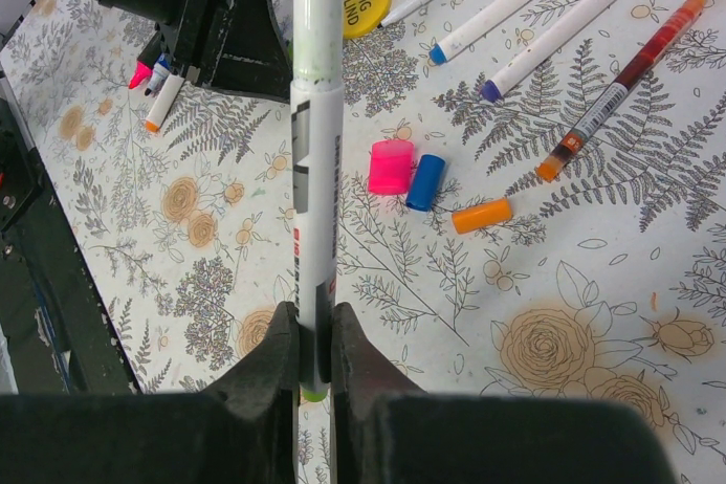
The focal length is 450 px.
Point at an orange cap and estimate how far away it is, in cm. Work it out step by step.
Pixel: (488, 214)
Edges: (454, 224), (511, 207)
Apparent size = √((511 − 454)² + (224 − 207)²) = 59 px
True size ≈ 3.1 cm
Depth = focal length × true size / apparent size = 450 × 3.1 / 59 = 23.6 cm
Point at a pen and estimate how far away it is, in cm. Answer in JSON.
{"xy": [315, 88], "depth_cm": 8.5}
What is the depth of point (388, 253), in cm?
27.8
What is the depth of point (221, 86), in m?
0.29
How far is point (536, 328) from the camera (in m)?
0.23
